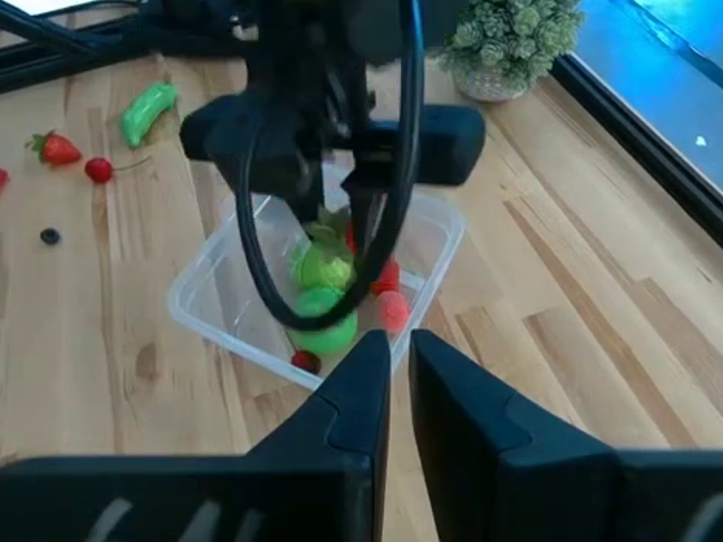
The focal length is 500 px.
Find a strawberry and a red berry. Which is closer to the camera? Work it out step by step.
Strawberry: pixel (54, 147), depth: about 53.0 cm
Red berry: pixel (305, 361), depth: about 37.4 cm
Comparison: 37.4 < 53.0
Closer to the camera: red berry
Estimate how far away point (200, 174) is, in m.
0.520
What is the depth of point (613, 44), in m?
1.972
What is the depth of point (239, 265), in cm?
41.1
